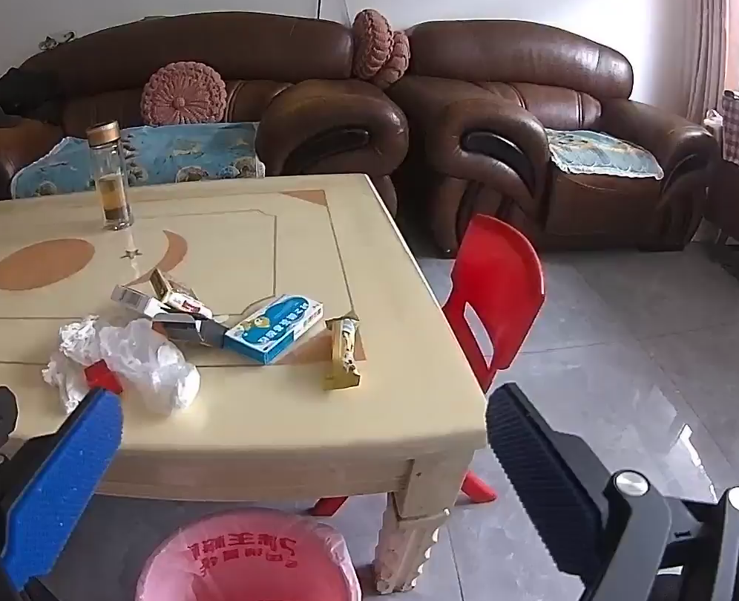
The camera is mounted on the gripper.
whether the point at (x=156, y=368) is farther from the viewer than the point at (x=414, y=351)
no
The point at (x=662, y=42) and the point at (x=576, y=270): which is further from the camera? Answer in a sentence.
In this photo, of the point at (x=662, y=42) and the point at (x=576, y=270), the more distant one is the point at (x=662, y=42).
Would the point at (x=221, y=274) be more than 1 m from the camera in this shot?
no
